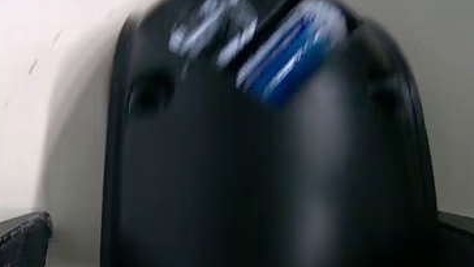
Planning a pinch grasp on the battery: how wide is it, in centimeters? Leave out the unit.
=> 1.0
